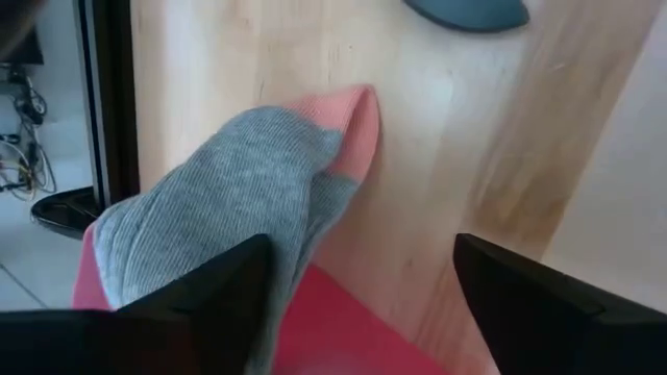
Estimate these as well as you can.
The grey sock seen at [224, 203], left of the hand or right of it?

For the grey sock seen at [224, 203], it's left.

